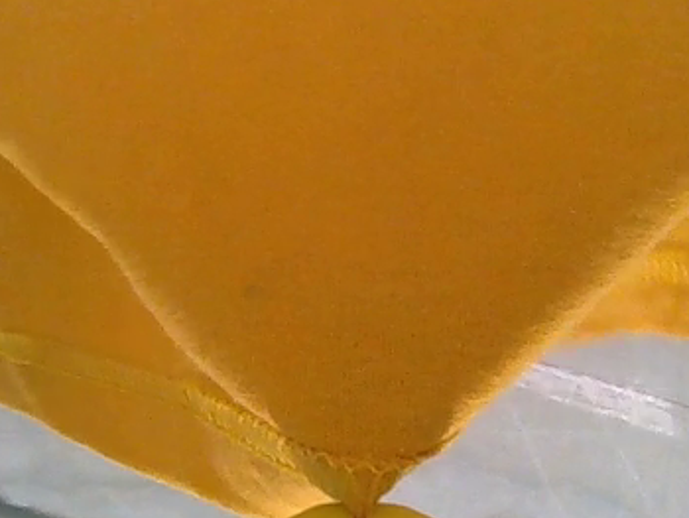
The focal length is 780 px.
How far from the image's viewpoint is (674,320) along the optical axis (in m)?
0.18

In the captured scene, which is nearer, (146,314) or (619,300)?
(619,300)

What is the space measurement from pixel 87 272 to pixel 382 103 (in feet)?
0.30

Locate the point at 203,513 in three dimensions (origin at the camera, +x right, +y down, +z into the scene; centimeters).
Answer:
(-4.1, 7.4, 22.5)

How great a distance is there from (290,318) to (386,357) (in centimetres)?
2.4

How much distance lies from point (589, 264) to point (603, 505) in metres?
0.07

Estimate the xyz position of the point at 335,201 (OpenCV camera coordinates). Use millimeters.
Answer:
(-2, -13, 175)

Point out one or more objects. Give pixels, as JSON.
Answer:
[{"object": "stitched hem", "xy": [353, 475]}]

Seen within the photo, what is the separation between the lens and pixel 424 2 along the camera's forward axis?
0.547 ft

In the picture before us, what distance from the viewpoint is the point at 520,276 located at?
0.17 meters

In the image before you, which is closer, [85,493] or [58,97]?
[58,97]

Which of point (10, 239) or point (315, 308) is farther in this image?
point (10, 239)

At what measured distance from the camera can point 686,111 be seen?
0.527ft

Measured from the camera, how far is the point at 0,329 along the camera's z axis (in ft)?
0.69

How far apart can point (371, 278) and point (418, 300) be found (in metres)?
0.01

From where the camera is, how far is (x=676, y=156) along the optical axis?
16.2 centimetres

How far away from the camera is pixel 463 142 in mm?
169

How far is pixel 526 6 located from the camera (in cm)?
16.3
